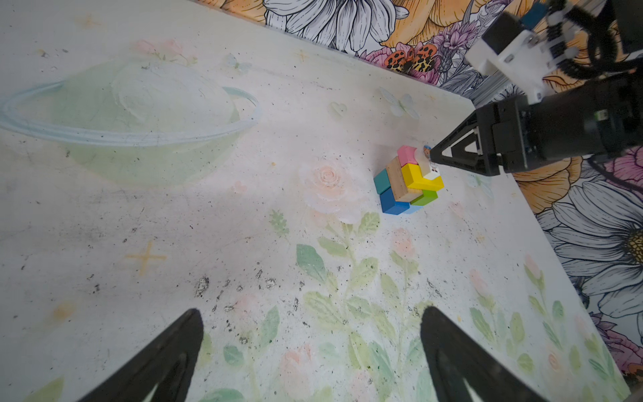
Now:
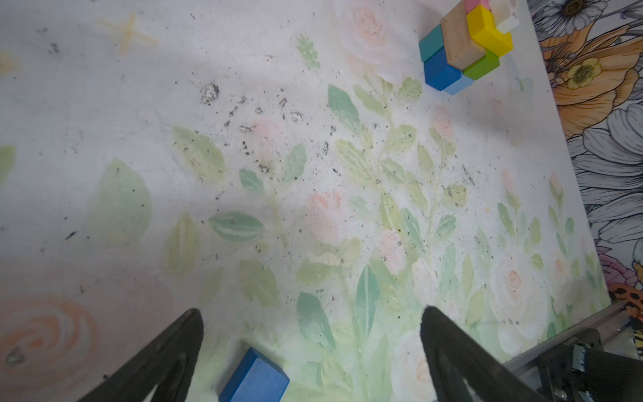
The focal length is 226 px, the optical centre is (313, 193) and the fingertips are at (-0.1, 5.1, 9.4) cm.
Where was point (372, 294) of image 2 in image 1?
out of view
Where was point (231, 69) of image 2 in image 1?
[219, 260]
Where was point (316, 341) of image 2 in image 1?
out of view
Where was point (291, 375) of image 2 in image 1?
out of view
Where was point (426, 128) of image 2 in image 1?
[387, 255]
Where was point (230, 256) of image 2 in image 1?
out of view
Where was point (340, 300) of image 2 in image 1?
out of view
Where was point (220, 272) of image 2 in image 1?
out of view
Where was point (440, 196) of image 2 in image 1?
[407, 319]
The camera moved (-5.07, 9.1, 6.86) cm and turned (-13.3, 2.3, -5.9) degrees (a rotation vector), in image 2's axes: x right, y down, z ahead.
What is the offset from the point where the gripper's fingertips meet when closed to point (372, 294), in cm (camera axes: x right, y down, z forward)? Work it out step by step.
Same point in image 1: out of view, so can't triangulate
Estimated depth ≈ 20.0 cm
Right of the camera ≈ 5.2 cm
Down from the camera ≈ 8.4 cm
Offset = (right, down, depth) − fingertips = (5.2, 8.4, 20.0) − (-0.1, 5.1, 9.4) = (5.3, 3.3, 10.6) cm
Is that point where the fingertips would close? no
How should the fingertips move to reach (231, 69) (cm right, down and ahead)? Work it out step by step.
Same point in image 1: (219, 260)
Lens distortion: small, but non-square pixels can throw off triangulation
Estimated depth ≈ 18.1 cm
Right of the camera ≈ -6.5 cm
Down from the camera ≈ -9.2 cm
Offset = (right, down, depth) − fingertips = (-6.5, -9.2, 18.1) − (-0.1, 5.1, 9.4) = (-6.4, -14.3, 8.7) cm
Is that point where the fingertips would close? no
